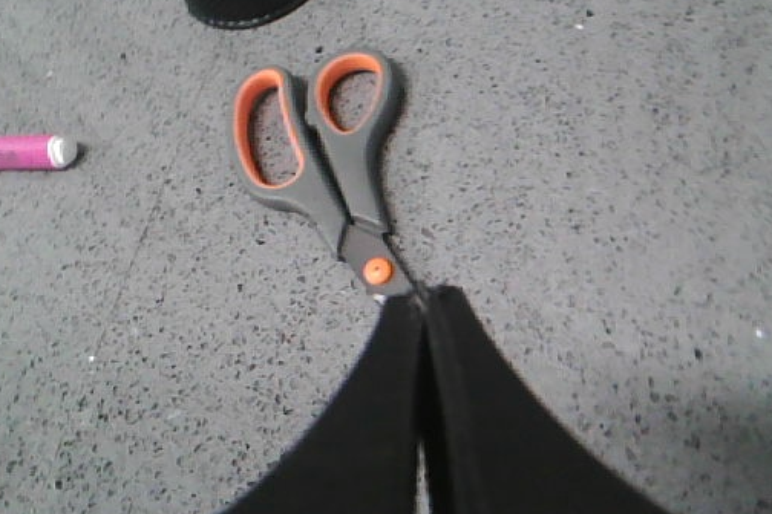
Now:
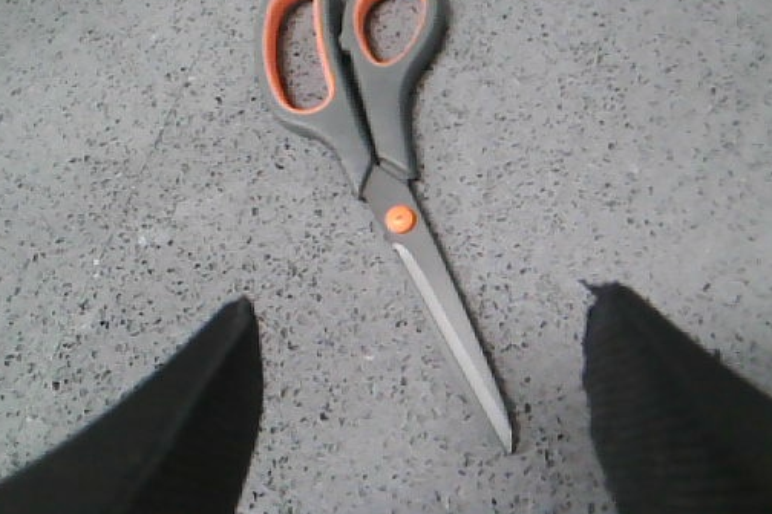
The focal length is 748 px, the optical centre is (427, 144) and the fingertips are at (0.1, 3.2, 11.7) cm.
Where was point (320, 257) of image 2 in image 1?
[307, 321]
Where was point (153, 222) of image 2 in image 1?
[144, 313]
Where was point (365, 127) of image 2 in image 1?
[336, 192]
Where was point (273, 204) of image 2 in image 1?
[257, 277]
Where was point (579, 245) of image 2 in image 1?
[552, 270]
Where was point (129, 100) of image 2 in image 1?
[114, 203]
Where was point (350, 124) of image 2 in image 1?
[322, 191]
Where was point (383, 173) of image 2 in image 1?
[358, 231]
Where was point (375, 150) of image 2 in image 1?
[348, 211]
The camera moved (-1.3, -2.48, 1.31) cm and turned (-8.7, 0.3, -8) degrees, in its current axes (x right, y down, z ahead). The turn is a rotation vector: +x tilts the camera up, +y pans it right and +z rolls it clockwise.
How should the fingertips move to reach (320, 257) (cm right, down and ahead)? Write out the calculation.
Match in image 1: (307, 321)
Lens distortion: small
Without the rotation = (307, 321) rotated by (8.7, -0.3, 8) degrees = (291, 187)
Shift in y = 187 - 257 = -70 px
Pixels from centre = 187 - 144 = 43 px
Depth = (focal length × move down - pixels from centre × move ahead) / shift = (748 × (-2.48) - 43 × 1.31) / (-70) = (-1855.04 - 56.33) / (-70) = -1911.37 / (-70) = 27.3 cm
Right of the camera = (x - centre x) × depth / focal length = (320 - 427) × 27.3 / 748 = -3.9 cm
Down from the camera = (y - centre y) × depth / focal length = (257 - 144) × 27.3 / 748 = 4.1 cm
From the fingertips = (right, down, depth) - fingertips = (-3.9, 4.1, 27.3) - (0.1, 3.2, 11.7) = (-4.0, 0.9, 15.6) cm
Between the fingers? no
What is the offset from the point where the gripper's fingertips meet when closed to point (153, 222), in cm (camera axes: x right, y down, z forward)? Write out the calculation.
Match in image 1: (144, 313)
Lens distortion: small
Without the rotation = (144, 313) rotated by (8.7, -0.3, 8) degrees = (132, 157)
Shift in y = 157 - 222 = -65 px
Pixels from centre = 157 - 144 = 13 px
Depth = (focal length × move down - pixels from centre × move ahead) / shift = (748 × (-2.48) - 13 × 1.31) / (-65) = (-1855.04 - 17.03) / (-65) = -1872.07 / (-65) = 28.8 cm
Right of the camera = (x - centre x) × depth / focal length = (153 - 427) × 28.8 / 748 = -10.5 cm
Down from the camera = (y - centre y) × depth / focal length = (222 - 144) × 28.8 / 748 = 3.0 cm
From the fingertips = (right, down, depth) - fingertips = (-10.5, 3.0, 28.8) - (0.1, 3.2, 11.7) = (-10.6, -0.2, 17.1) cm
Between the fingers? no
